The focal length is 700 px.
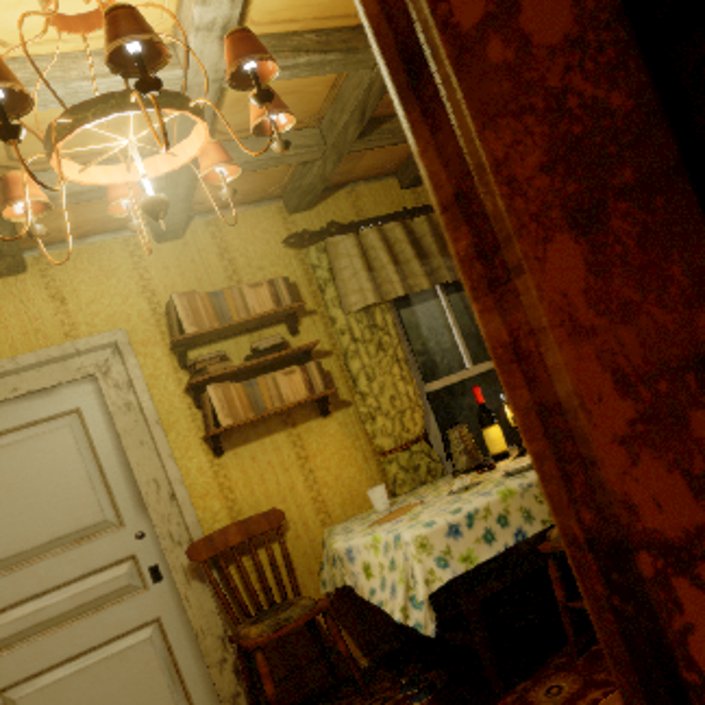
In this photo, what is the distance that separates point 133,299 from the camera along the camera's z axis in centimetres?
421

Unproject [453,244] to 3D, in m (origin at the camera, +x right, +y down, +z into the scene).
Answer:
(0.10, -0.10, 0.66)

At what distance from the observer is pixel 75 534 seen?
390 cm

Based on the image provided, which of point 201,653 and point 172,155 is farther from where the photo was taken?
point 201,653

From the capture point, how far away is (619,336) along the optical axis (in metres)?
0.49

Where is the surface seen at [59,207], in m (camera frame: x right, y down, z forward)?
(-1.43, -0.71, 3.74)

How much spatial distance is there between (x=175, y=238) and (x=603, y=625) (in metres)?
4.04

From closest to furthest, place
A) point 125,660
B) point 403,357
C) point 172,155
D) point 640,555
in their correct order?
point 640,555 → point 172,155 → point 125,660 → point 403,357

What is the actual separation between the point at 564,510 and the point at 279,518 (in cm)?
358

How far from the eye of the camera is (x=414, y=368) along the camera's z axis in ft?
15.3

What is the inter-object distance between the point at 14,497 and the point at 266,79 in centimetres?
276

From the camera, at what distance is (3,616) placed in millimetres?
3723

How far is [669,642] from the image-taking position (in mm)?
539

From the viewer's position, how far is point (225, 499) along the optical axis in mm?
4112

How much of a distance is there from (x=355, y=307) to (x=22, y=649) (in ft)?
8.44

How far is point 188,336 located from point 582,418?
11.7 ft

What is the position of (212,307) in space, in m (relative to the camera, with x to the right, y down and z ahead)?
(-0.77, -0.24, 4.09)

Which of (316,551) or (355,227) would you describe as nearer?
(316,551)

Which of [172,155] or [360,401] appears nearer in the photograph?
[172,155]

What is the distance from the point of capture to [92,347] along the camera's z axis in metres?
4.03

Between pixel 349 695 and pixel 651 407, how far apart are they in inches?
148

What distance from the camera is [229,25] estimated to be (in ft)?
8.18

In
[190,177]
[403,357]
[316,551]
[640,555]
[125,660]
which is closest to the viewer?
[640,555]
